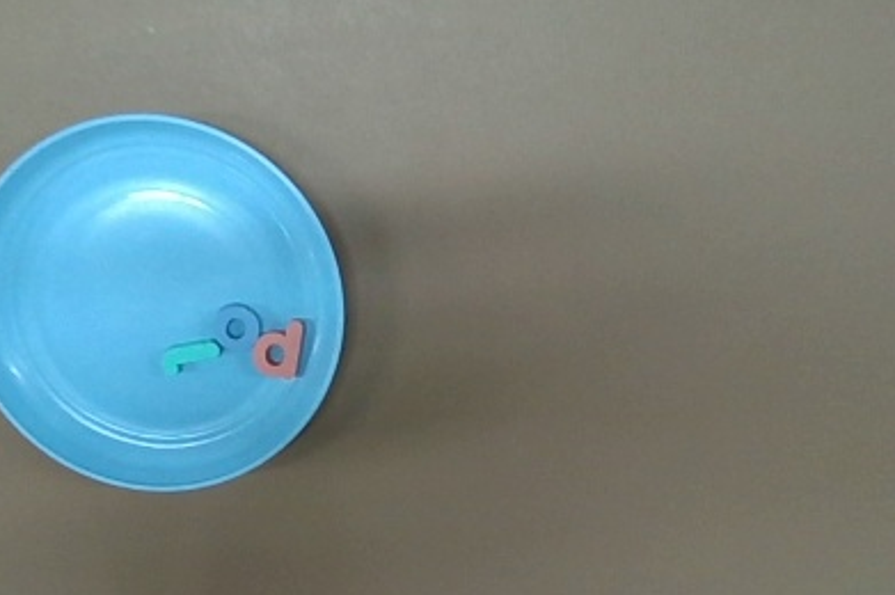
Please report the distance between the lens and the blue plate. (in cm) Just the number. 47.1
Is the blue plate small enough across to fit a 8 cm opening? no
